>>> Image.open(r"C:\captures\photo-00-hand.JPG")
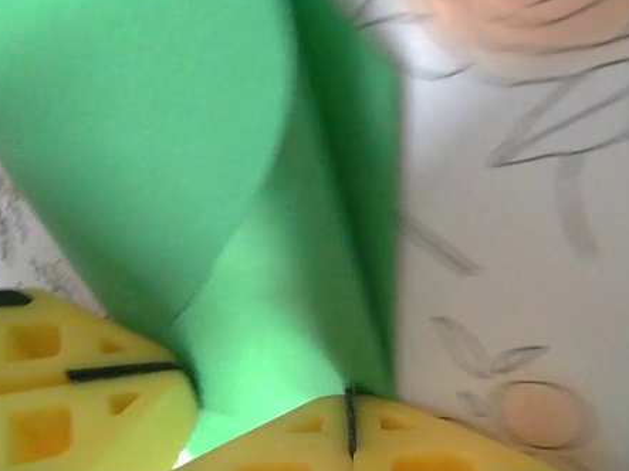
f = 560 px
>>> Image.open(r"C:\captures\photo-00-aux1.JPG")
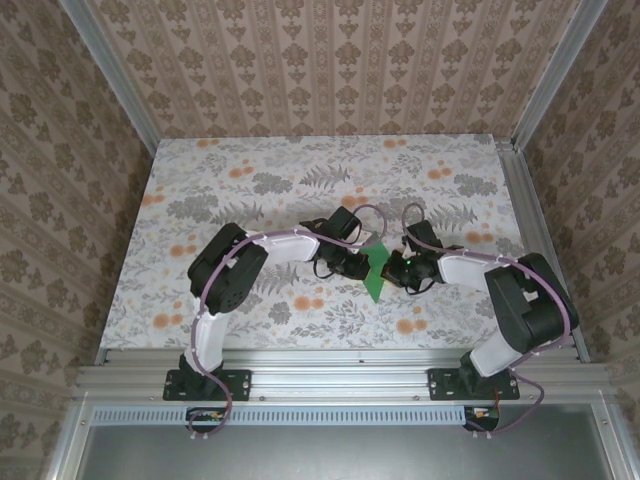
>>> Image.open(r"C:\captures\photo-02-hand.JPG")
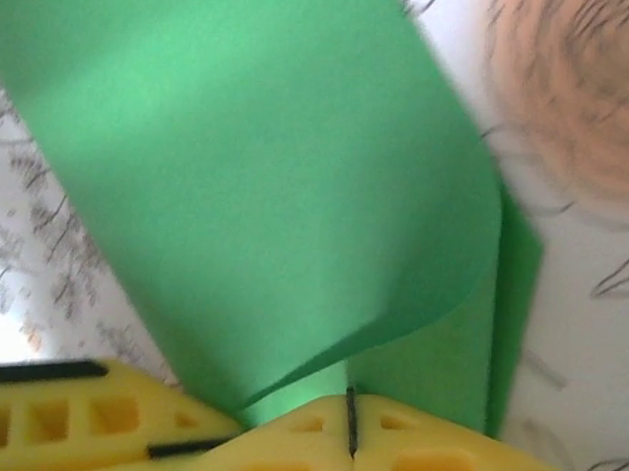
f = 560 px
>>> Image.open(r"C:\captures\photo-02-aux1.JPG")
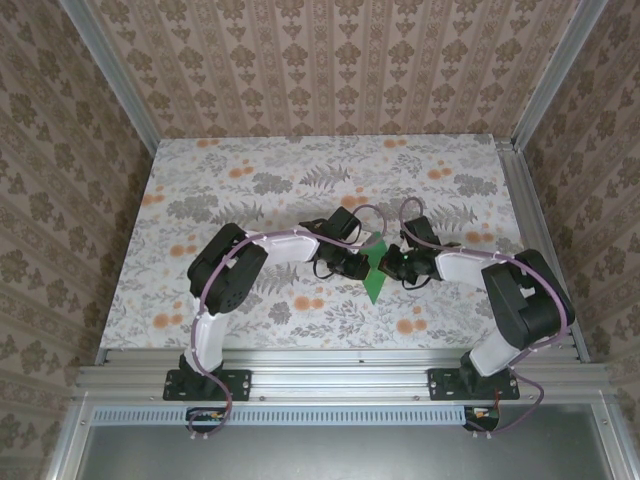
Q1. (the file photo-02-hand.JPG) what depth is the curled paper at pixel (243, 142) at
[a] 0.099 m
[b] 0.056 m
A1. a

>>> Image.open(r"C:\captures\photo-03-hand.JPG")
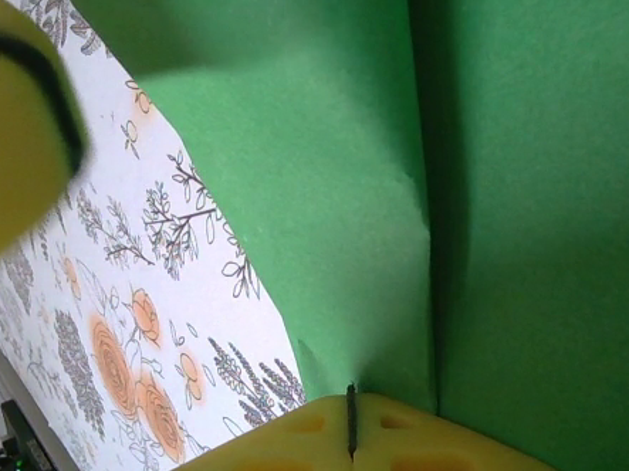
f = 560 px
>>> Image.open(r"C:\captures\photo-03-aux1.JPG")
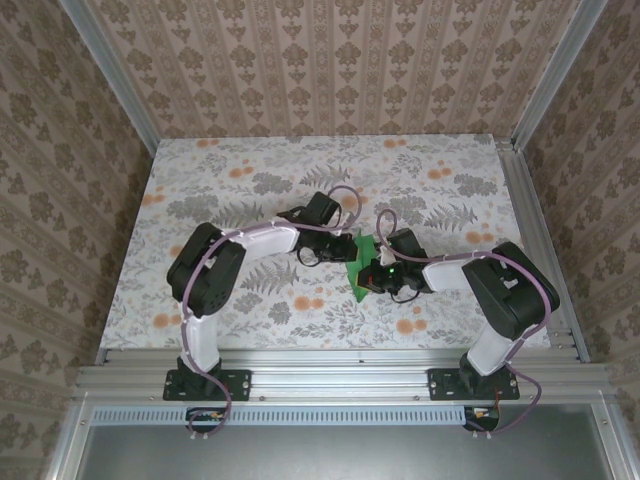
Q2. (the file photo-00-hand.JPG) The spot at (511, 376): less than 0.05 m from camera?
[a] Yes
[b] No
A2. b

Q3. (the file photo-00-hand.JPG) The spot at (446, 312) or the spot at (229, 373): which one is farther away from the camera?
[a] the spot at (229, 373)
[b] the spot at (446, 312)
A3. a

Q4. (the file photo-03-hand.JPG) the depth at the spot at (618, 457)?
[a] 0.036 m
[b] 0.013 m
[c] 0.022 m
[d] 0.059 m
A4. d

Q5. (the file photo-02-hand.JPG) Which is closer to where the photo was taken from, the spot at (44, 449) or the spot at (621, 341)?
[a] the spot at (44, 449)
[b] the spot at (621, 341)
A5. b

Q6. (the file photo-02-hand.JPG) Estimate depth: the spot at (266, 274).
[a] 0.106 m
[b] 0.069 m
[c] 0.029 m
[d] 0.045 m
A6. a

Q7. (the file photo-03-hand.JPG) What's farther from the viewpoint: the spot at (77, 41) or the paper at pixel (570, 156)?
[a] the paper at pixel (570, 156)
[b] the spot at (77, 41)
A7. b

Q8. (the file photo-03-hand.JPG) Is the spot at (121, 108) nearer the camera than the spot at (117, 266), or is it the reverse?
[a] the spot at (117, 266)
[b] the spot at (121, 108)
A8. b

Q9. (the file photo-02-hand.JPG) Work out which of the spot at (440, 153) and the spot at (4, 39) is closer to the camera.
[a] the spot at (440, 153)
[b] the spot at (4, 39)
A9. a

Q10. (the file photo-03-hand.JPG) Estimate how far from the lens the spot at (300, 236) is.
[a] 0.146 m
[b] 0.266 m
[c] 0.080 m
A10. c

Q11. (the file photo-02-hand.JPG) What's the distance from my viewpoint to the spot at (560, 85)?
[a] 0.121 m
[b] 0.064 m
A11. b

